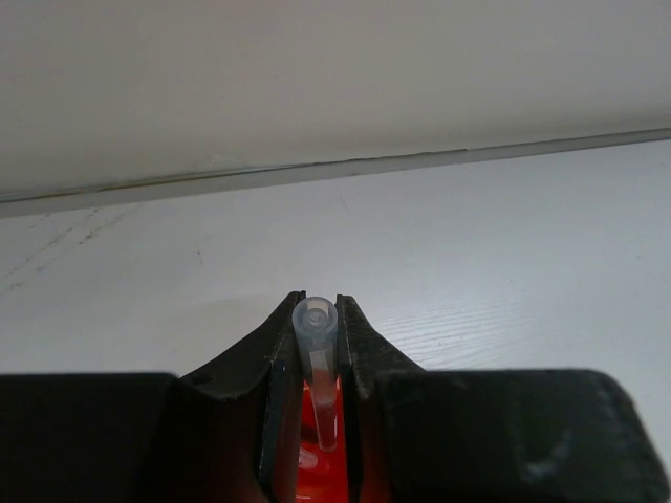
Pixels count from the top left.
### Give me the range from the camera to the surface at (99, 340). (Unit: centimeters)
about 32 cm

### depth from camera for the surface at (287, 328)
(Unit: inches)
about 4 in

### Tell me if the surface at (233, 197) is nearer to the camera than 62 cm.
yes

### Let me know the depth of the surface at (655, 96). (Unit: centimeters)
about 49 cm

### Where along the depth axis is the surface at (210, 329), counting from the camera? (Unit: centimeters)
about 34 cm

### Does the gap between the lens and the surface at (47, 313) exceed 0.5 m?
no

